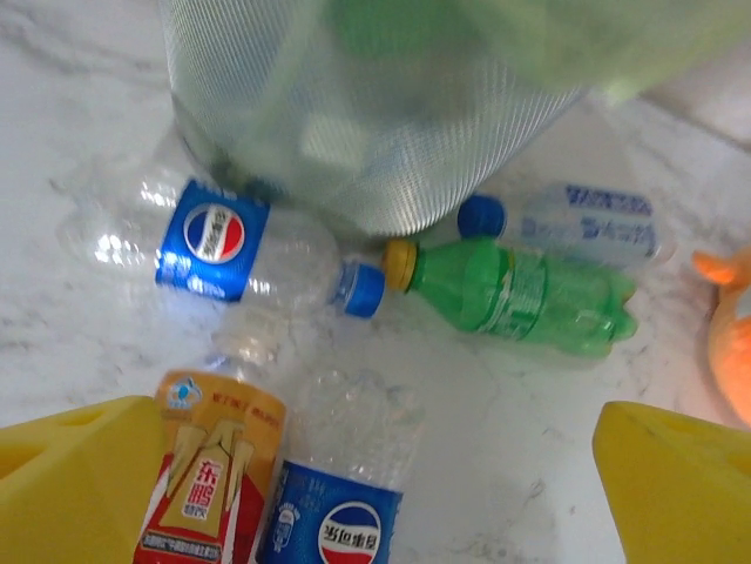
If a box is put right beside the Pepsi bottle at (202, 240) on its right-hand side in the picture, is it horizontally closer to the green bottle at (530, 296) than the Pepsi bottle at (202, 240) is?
yes
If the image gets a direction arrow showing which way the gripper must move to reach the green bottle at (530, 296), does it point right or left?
right
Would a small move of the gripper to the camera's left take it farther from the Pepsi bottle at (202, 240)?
no
